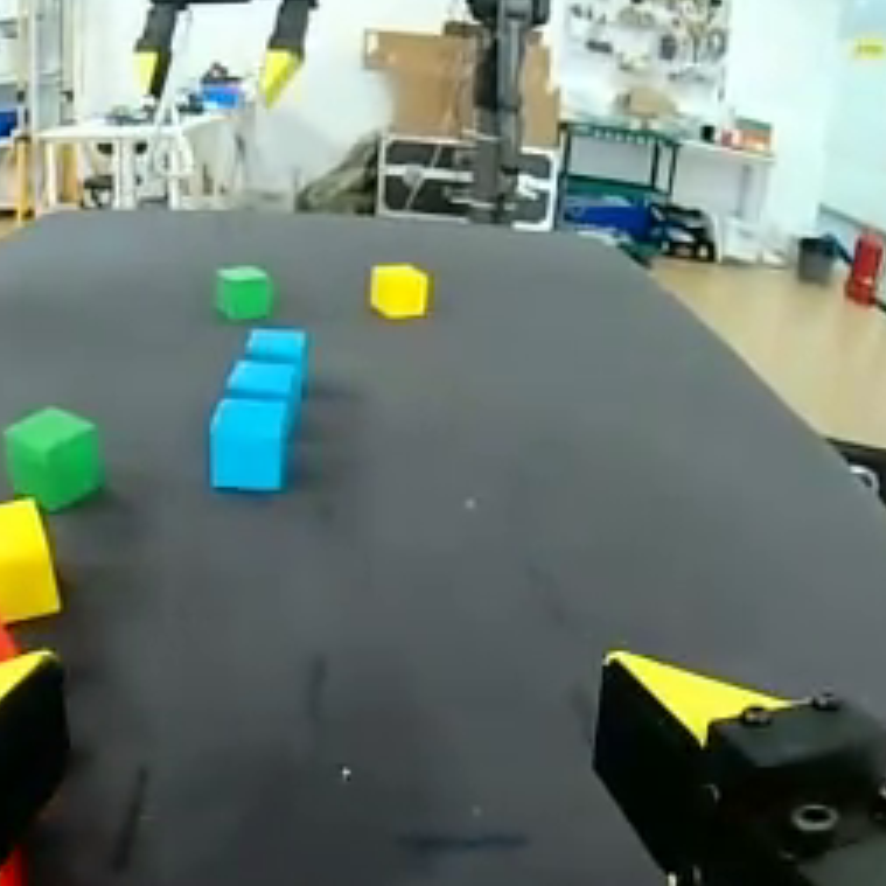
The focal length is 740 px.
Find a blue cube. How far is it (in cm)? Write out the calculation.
Location: (246, 428)
Edges: (250, 400), (250, 492)
Size in the image = 492 - 400 = 92 px
True size: about 3.9 cm
Depth = focal length * true size / size in the image = 740 * 3.9 / 92 = 31.4 cm
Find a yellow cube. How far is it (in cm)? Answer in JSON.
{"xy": [5, 555], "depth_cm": 22.0}
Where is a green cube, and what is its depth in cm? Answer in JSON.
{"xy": [50, 450], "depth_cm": 28.2}
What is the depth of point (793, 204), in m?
4.49
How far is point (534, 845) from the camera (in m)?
0.17
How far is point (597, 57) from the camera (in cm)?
420.9
